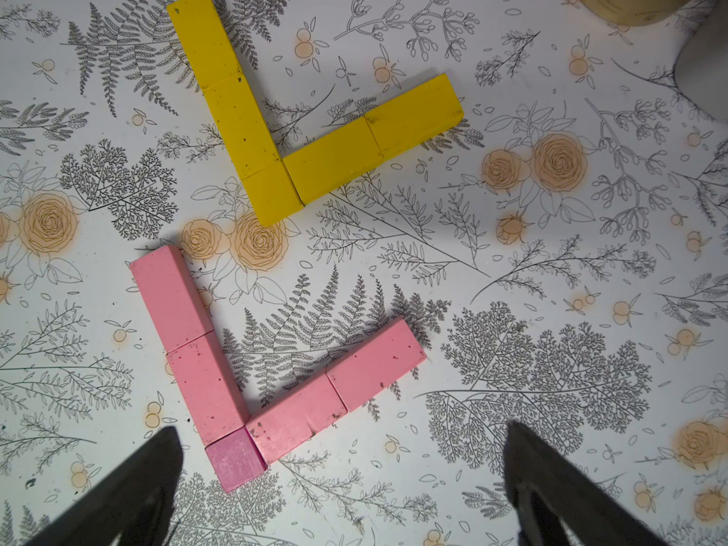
Before I go further, how long is the light pink brick near (x=177, y=312) in centimetres?
Answer: 6.0 cm
If I'm looking through this camera, how far away is the light pink brick near (x=177, y=312) in centimetres?
Answer: 21.4 cm
